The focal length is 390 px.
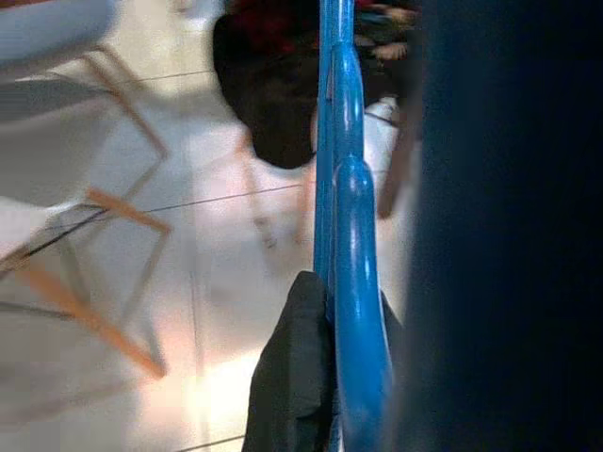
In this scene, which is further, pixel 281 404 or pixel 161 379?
pixel 161 379

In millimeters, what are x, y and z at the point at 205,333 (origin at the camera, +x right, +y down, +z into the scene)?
(-213, 238, 852)

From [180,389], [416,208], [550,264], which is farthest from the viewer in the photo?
[180,389]

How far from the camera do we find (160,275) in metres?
0.932

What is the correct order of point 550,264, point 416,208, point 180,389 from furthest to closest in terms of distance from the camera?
1. point 180,389
2. point 416,208
3. point 550,264

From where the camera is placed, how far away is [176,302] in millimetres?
895

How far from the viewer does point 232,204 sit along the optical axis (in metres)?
1.032

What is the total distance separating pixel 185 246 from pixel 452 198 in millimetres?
963

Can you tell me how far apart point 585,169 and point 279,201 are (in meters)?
0.969

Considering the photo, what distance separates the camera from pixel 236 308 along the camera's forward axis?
878 mm

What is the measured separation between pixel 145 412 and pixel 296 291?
0.835 meters

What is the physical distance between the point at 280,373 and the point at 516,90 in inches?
2.37

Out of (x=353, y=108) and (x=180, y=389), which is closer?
(x=353, y=108)

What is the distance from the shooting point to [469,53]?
6.7 cm

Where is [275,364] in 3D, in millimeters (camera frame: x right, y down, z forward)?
(-4, 24, 67)

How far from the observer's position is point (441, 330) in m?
0.062

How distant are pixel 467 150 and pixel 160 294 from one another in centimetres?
93.3

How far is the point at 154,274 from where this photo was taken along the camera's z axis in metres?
0.933

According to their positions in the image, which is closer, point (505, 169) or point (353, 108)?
point (505, 169)

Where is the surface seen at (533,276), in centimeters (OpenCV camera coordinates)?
(3.4, 0.7, 5.5)

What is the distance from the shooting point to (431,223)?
0.071 m

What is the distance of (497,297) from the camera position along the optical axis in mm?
57
